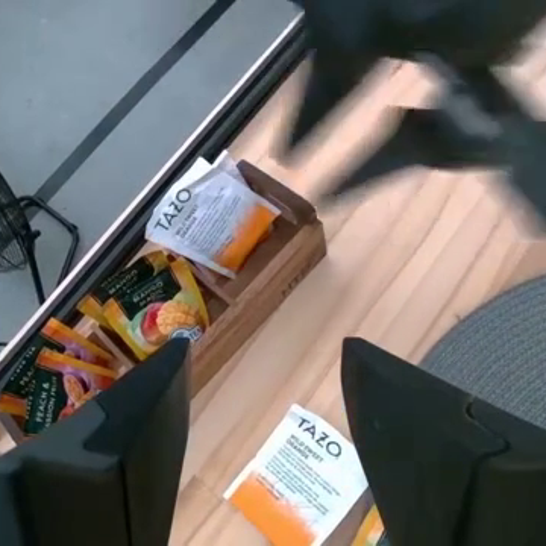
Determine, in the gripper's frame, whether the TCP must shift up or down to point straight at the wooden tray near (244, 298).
down

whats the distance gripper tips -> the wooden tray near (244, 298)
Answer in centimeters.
21.4 centimetres

